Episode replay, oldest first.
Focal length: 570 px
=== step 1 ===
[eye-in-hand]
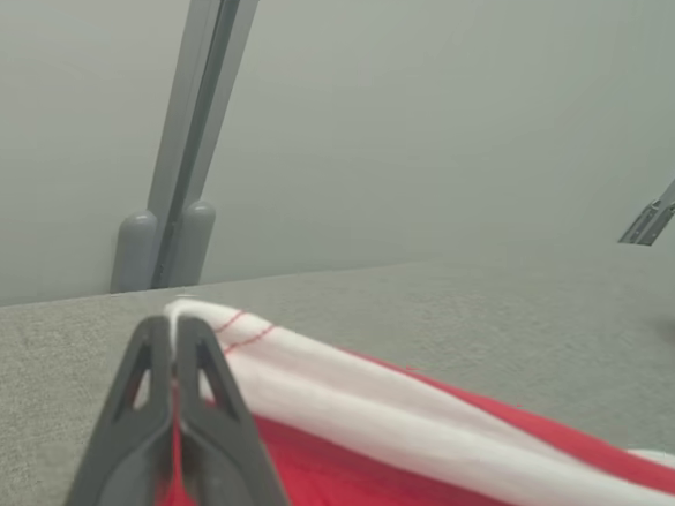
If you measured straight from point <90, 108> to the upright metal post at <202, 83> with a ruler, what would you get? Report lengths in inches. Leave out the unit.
4.1

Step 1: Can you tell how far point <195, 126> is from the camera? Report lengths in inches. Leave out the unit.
20.3

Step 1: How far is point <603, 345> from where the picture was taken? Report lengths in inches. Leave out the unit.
14.0

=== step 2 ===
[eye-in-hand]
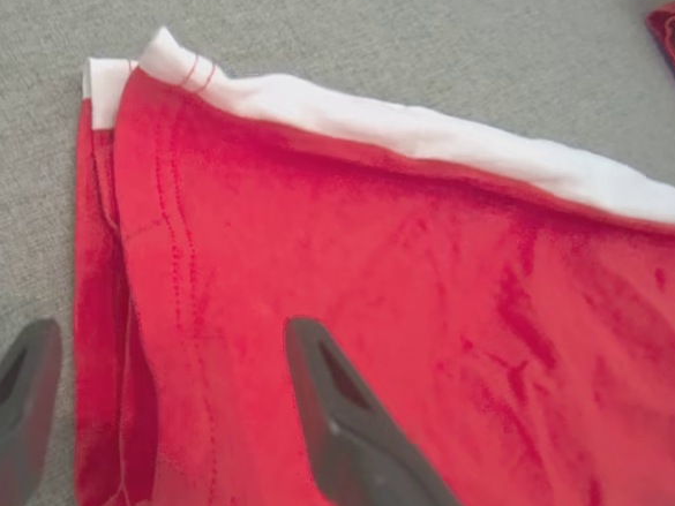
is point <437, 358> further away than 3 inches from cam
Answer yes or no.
Yes

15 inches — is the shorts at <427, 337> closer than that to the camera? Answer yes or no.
Yes

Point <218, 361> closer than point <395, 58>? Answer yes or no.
Yes

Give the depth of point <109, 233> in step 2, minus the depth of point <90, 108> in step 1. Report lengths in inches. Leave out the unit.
-10.9

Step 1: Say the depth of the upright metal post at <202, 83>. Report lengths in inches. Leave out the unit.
19.4

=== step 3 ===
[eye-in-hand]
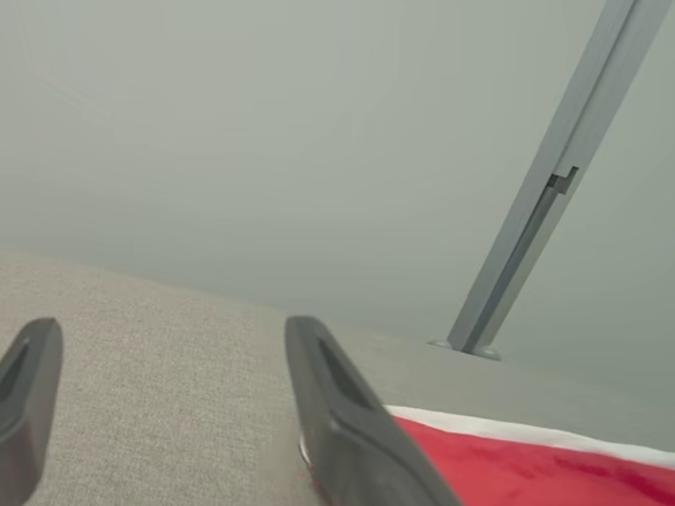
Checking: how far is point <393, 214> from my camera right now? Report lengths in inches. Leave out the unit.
30.1

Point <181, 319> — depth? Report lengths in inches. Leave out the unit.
16.0

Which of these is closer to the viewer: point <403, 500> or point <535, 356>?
point <403, 500>

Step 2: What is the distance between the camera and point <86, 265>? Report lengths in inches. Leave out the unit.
5.8

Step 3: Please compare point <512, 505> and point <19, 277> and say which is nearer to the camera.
point <512, 505>

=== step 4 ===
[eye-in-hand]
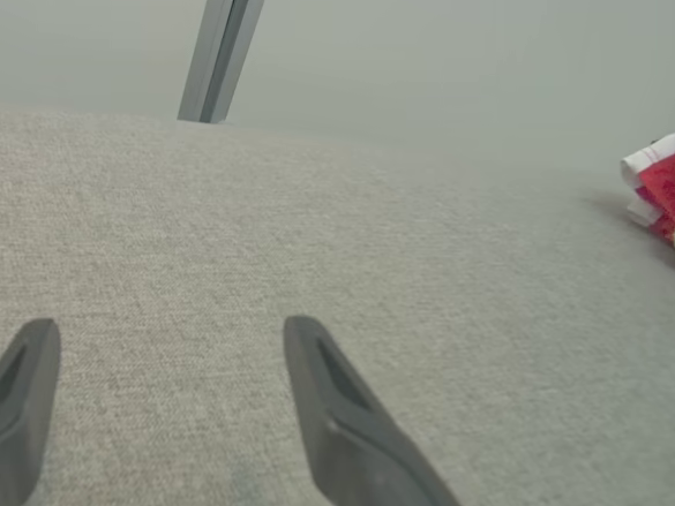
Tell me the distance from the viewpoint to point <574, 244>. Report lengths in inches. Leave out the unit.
13.2

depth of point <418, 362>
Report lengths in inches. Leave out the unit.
7.4

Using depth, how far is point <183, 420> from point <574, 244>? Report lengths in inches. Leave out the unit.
10.3

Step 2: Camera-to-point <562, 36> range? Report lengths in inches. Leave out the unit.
11.9

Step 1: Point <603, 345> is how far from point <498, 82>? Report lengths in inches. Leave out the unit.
18.0

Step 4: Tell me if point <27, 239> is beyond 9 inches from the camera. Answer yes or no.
No

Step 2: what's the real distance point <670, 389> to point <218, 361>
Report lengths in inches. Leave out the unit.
6.7

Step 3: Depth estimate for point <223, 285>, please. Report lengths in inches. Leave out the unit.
29.9

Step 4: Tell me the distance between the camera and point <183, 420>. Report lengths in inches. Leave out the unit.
5.1

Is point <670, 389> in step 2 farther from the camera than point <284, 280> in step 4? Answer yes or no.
Yes

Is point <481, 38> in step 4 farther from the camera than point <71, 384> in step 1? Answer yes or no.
Yes

